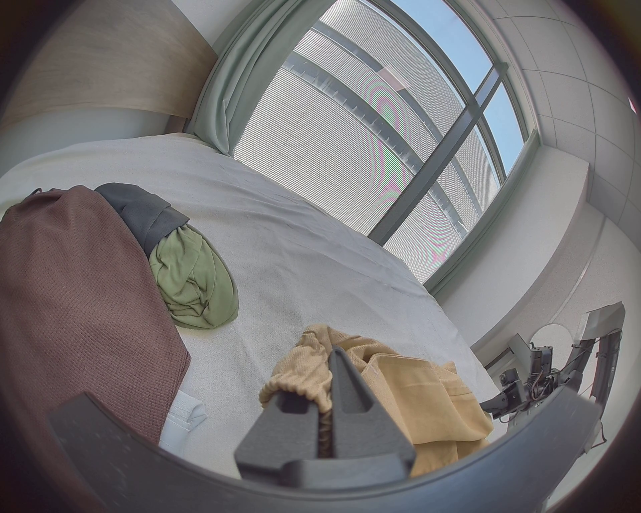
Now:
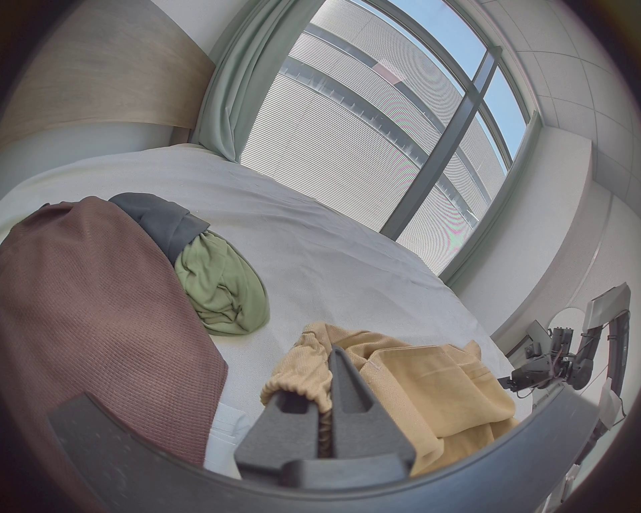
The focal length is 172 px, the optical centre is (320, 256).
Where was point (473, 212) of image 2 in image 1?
[463, 223]
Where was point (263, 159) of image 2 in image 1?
[257, 154]
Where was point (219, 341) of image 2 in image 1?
[185, 333]
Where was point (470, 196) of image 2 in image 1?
[462, 207]
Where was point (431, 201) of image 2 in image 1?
[422, 208]
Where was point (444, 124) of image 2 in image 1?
[442, 134]
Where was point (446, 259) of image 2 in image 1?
[432, 267]
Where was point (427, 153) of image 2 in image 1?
[422, 161]
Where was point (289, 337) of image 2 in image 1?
[254, 334]
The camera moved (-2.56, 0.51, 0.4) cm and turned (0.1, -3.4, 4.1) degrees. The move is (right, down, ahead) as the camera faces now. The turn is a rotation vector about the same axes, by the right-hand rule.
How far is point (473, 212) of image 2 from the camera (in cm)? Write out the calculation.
Same point in image 1: (463, 223)
Lens distortion: too large to triangulate
Depth: about 143.8 cm
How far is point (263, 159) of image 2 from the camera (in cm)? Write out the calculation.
Same point in image 1: (257, 154)
Lens distortion: too large to triangulate
Depth: about 95.2 cm
